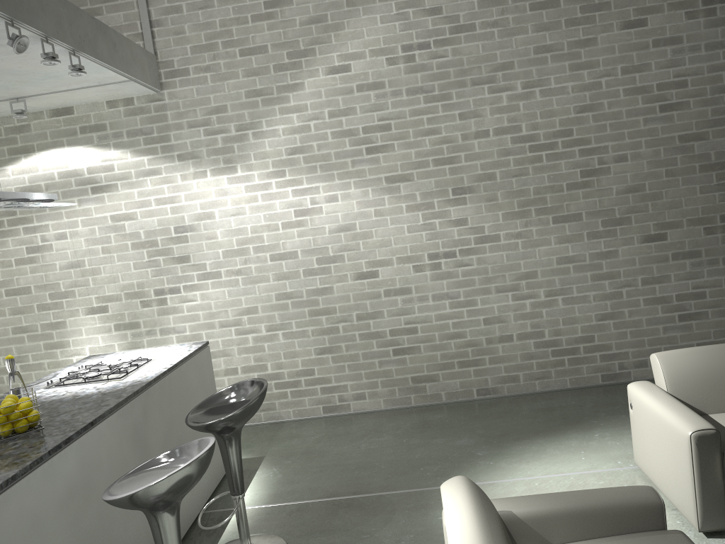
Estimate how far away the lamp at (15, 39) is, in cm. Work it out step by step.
Edge pixels: (4, 22), (28, 46)
Physical span ~ 18.3 cm
Span in pixels = sqrt((28 - 4)**2 + (46 - 22)**2) = 34 px
Focal length ~ 630 px
Depth = focal length * physical span / span in pixels = 630 * 18.3 / 34 = 339.1 cm
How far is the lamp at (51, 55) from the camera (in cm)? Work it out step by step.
Edge pixels: (46, 38), (46, 65)
Physical span ~ 16.2 cm
Span in pixels = 65 - 38 = 27 px
Depth = focal length * physical span / span in pixels = 630 * 16.2 / 27 = 378.0 cm
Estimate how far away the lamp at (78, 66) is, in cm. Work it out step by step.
Edge pixels: (75, 52), (75, 76)
Physical span ~ 15.4 cm
Span in pixels = 76 - 52 = 24 px
Depth = focal length * physical span / span in pixels = 630 * 15.4 / 24 = 404.2 cm
